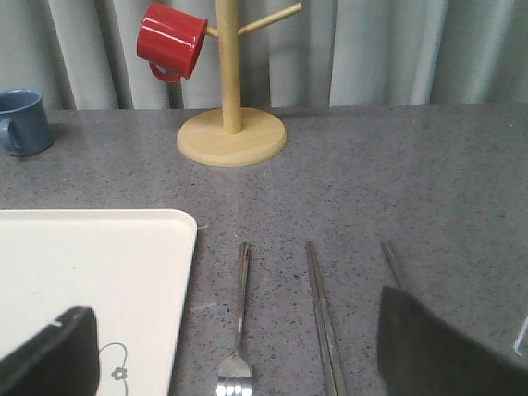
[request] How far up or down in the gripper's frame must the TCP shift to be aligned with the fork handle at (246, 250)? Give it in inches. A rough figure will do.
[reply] down 5 inches
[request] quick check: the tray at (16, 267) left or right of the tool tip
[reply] left
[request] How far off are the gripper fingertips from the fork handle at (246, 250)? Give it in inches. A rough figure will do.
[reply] around 13 inches
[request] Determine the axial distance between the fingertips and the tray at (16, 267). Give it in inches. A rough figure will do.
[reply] around 11 inches
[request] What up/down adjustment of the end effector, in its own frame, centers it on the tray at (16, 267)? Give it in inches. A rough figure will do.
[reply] down 5 inches
